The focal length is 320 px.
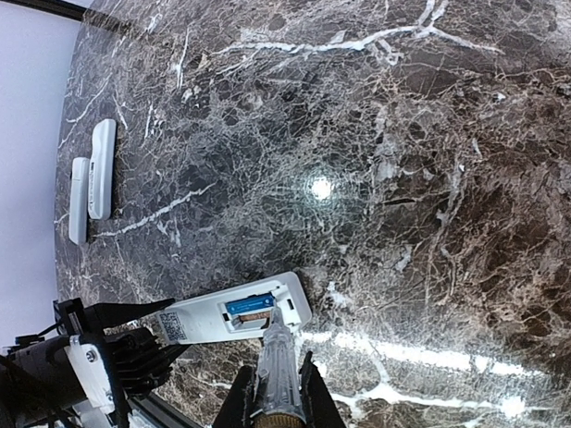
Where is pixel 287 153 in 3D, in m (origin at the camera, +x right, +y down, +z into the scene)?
(0.001, -0.040, 0.209)

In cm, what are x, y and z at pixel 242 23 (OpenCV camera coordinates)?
(-3.5, -16.3, 23.7)

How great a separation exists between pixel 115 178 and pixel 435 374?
39.2cm

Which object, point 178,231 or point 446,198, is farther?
point 178,231

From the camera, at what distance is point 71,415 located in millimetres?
551

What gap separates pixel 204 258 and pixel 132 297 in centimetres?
14.8

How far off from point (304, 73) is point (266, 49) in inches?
1.77

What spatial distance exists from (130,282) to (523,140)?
15.13 inches

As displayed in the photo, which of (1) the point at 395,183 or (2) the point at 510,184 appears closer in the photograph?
(2) the point at 510,184

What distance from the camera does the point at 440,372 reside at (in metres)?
0.148

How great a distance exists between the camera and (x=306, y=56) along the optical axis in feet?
0.658

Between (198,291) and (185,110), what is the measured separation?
0.166m

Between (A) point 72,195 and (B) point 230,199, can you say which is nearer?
(B) point 230,199

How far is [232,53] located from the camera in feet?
0.794

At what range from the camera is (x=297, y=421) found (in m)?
0.062

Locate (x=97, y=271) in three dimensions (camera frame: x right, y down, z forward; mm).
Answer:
(-273, 83, 400)

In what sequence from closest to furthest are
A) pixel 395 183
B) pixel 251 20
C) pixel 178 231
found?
pixel 395 183
pixel 251 20
pixel 178 231

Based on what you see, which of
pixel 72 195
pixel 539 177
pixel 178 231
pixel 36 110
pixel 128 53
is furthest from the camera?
pixel 36 110

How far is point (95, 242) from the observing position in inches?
15.78

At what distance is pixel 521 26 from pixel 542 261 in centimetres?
12.6

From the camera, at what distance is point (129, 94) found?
1.148 ft

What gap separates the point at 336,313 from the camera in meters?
0.187

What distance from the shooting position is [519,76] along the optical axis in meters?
0.124
